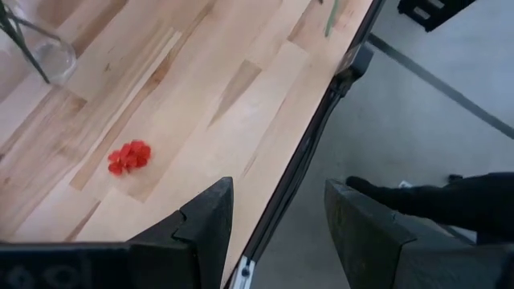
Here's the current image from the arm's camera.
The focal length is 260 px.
Q1. If the wrist turned the camera toward the vase, would it be turning left or right?
a. right
b. left
A1. b

Q2. In image coordinates where y increases downward, which object has the bigger y value: the stray red bloom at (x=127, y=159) or the vase?
a. the vase
b. the stray red bloom
A2. b

Q3. Looking through the wrist camera, on which side of the gripper would you not find the stray red bloom: left or right?
a. right
b. left
A3. a

Q4. Would the vase have to move rightward in the picture to reach its centre?
a. no
b. yes
A4. b

Q5. If you stood in front of the camera, facing it, which way, left or right, would you turn your head to look straight at the stray red bloom?
a. left
b. right
A5. b

